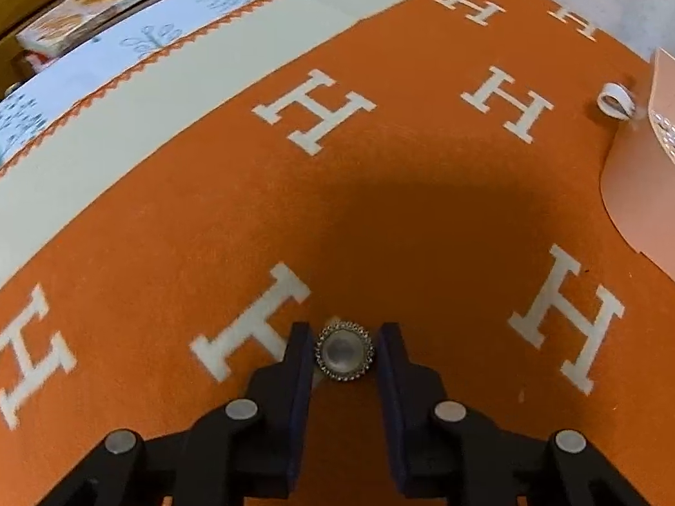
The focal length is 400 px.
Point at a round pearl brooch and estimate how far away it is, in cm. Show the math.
Position in the image: (343, 352)
Edges: (344, 320), (344, 381)
Apparent size = 381 - 320 = 61 px
True size ≈ 2.0 cm
Depth = focal length * true size / apparent size = 400 * 2.0 / 61 = 13.1 cm
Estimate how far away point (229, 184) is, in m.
0.160
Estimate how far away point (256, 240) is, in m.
0.147
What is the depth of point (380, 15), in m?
0.234
